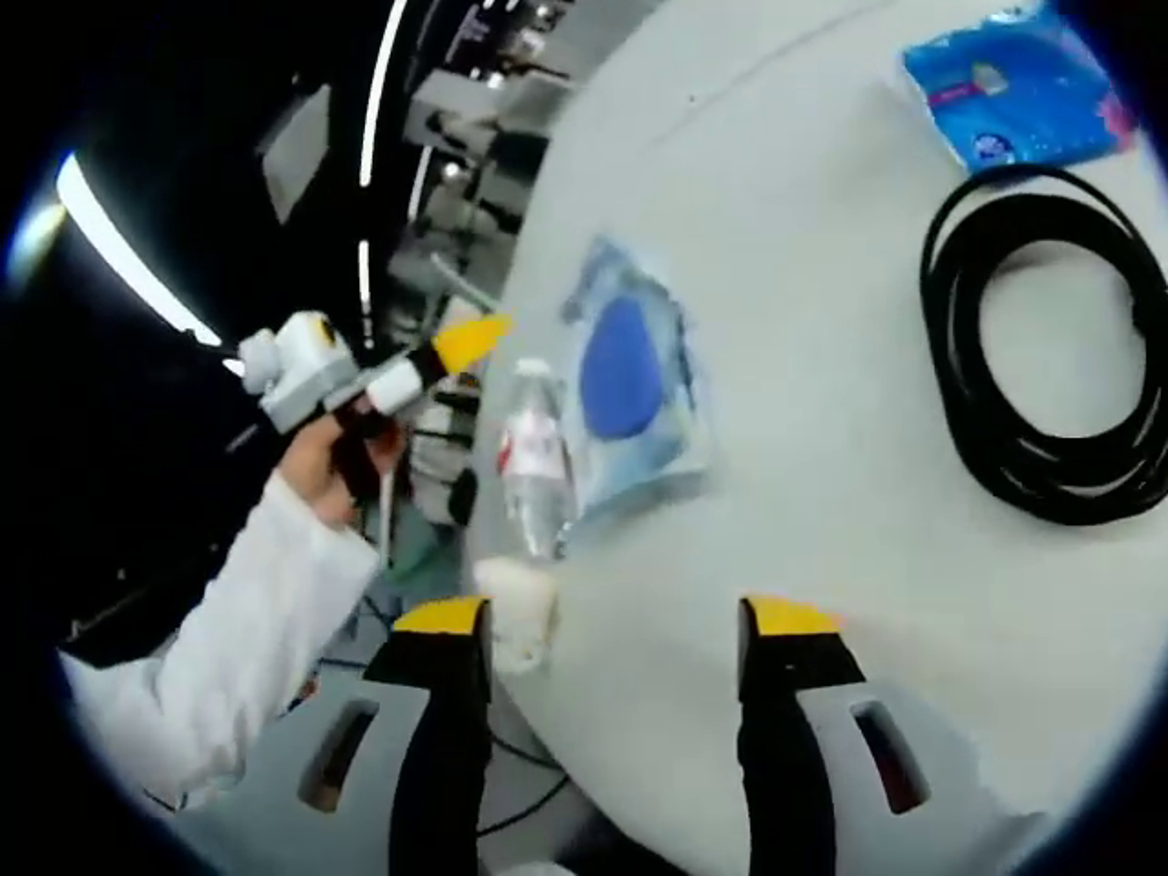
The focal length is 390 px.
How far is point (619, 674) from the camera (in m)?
0.20
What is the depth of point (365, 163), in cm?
299.8
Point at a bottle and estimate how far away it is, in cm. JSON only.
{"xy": [533, 455], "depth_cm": 28.3}
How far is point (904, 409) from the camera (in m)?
0.10
